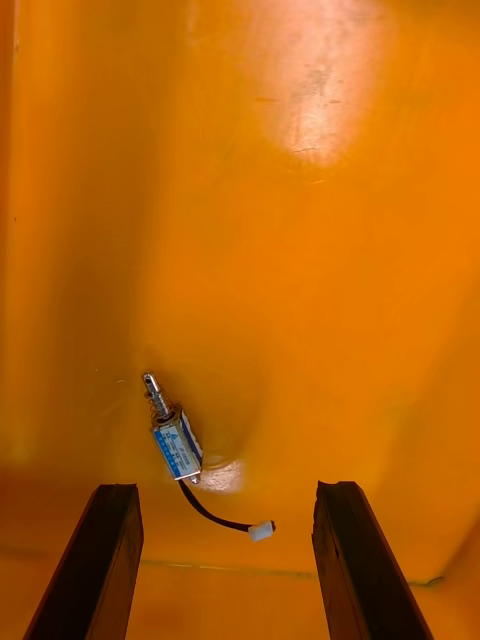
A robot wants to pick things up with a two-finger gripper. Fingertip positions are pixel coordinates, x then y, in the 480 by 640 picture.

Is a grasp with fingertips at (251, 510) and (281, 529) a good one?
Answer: Yes

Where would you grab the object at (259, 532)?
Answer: [[244, 510], [284, 531]]

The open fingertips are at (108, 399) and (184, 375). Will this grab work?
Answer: No

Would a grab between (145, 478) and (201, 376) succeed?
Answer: Yes

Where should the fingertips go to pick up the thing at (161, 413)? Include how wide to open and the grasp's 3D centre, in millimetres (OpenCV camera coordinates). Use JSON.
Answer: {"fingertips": [[133, 432], [206, 406]], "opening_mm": 36, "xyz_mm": [-28, 50, 179]}

